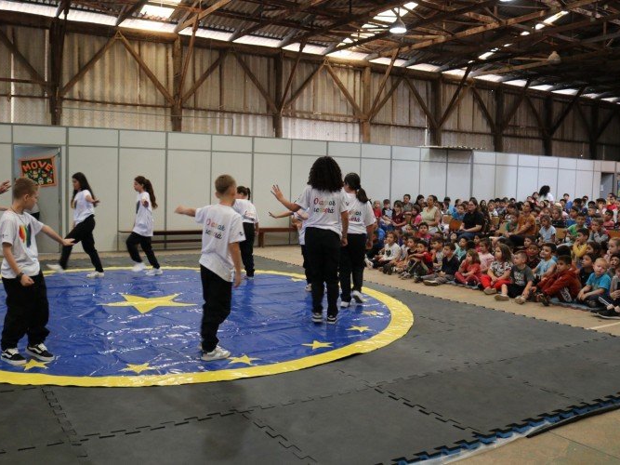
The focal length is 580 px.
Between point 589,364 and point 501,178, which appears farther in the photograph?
point 501,178

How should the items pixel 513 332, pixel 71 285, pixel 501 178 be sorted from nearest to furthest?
pixel 513 332 < pixel 71 285 < pixel 501 178

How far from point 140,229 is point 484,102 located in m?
21.8

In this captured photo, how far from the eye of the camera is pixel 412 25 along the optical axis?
18.4 metres

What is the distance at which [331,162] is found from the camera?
6.87 m

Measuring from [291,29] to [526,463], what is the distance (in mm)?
19004

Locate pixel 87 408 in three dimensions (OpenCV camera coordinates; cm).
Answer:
(-161, 128, 416)

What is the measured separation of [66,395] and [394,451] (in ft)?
8.23

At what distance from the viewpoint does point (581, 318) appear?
314 inches

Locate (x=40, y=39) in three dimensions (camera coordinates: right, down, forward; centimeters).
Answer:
(-805, -576, 1703)

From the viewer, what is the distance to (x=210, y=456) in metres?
3.50

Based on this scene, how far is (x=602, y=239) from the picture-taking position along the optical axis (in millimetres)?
11302

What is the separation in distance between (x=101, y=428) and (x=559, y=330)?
5448mm

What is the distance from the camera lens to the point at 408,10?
59.5 ft

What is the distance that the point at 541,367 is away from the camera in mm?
5543

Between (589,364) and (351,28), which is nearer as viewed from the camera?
(589,364)

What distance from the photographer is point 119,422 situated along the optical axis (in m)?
3.93

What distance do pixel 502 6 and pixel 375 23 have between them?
4.24m

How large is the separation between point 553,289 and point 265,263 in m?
5.96

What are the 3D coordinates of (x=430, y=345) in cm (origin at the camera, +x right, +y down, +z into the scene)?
(128, 120, 622)

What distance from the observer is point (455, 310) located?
8.12 metres

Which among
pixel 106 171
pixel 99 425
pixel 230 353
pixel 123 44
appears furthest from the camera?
pixel 123 44

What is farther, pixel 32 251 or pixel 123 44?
pixel 123 44
